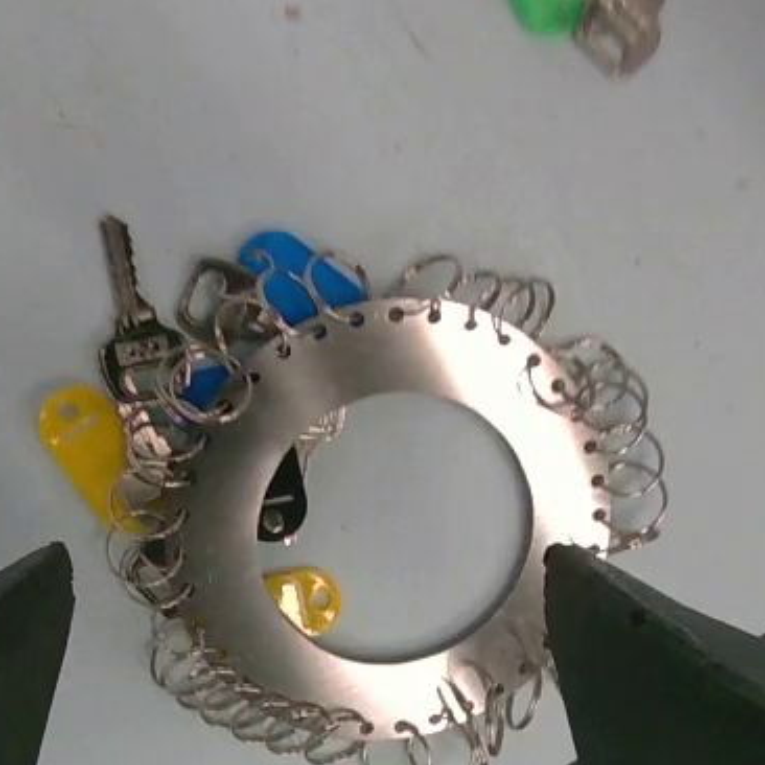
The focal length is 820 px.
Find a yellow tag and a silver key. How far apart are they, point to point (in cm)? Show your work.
Yellow tag: at (304, 592), depth ≈ 25.5 cm
Silver key: at (621, 26), depth ≈ 23.4 cm
Gap across the image ≈ 19.1 cm
Depth gap = 25.5 − 23.4 = 2.1 cm
Total distance = √(gap across the image² + depth gap²) = √(19.1² + 2.1²) = 19.2 cm
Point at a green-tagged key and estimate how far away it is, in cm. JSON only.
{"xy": [538, 5], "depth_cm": 23.0}
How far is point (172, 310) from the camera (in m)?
0.237
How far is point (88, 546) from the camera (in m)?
0.247
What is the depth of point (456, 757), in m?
0.273
